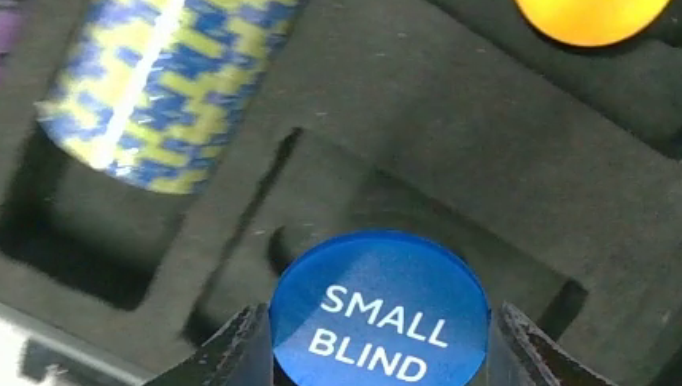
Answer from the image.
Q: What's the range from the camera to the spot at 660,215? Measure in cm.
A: Looks like 17.4 centimetres.
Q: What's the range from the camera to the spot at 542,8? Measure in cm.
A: Looks like 17.5 centimetres.
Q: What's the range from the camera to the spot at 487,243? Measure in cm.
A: Looks like 18.6 centimetres.
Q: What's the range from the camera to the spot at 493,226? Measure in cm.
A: Looks like 17.4 centimetres.
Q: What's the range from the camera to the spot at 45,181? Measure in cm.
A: Looks like 19.0 centimetres.
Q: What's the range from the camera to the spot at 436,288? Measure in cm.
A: Looks like 14.3 centimetres.
